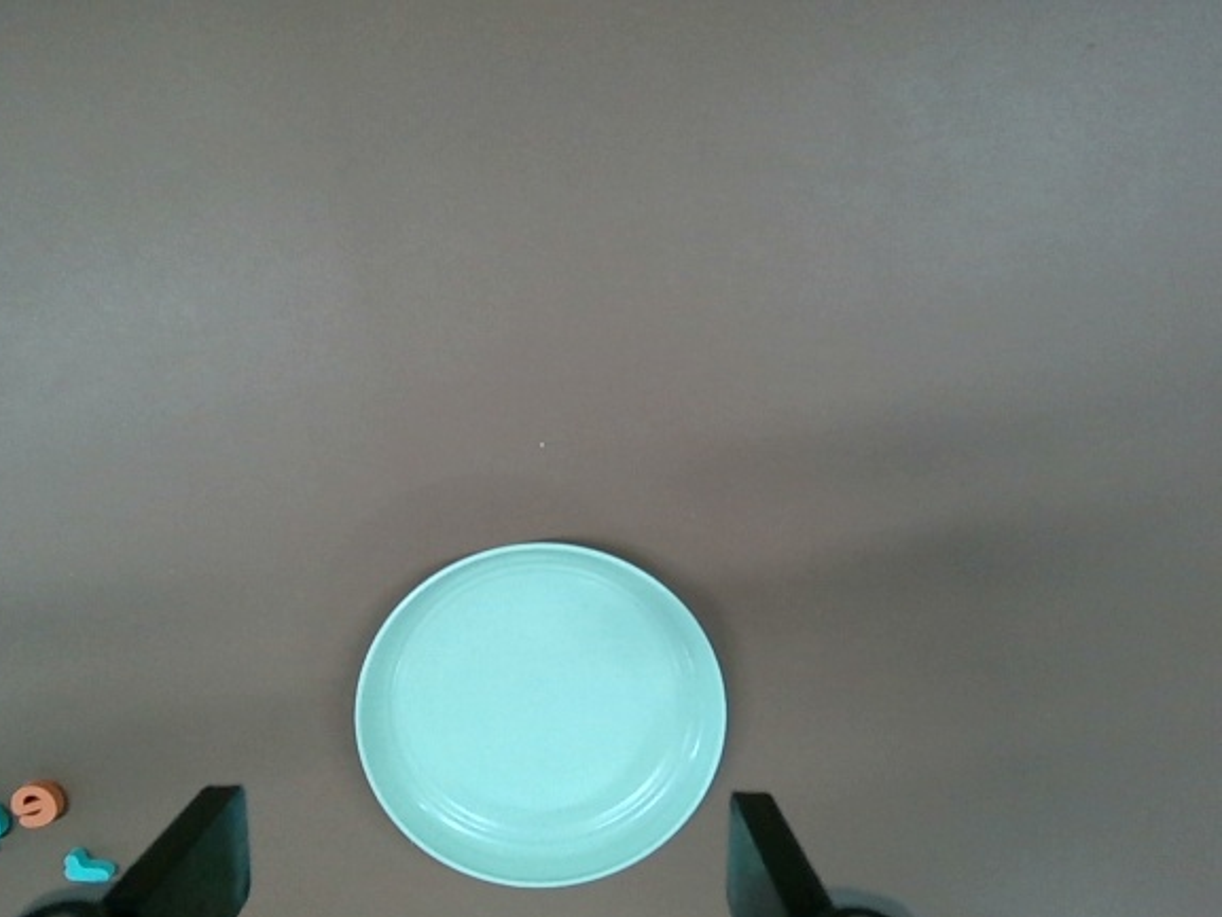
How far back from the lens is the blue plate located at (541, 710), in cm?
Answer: The camera sees the blue plate located at (541, 710) at a depth of 45.8 cm.
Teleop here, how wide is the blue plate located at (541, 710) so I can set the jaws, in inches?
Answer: The true width of the blue plate located at (541, 710) is 7.8 in.
